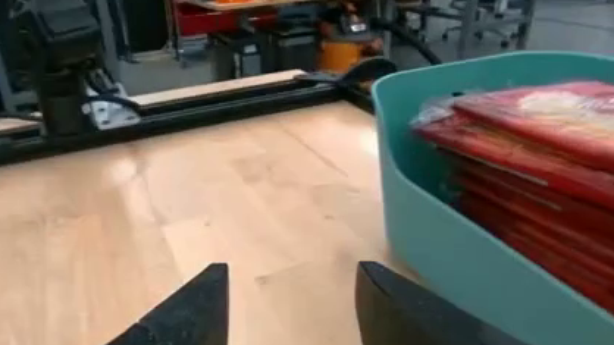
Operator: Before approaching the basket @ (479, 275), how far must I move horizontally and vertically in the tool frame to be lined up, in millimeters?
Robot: Go 111mm to the right and 68mm down.
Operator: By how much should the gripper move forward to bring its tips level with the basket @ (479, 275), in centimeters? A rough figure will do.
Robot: Something like 12cm.
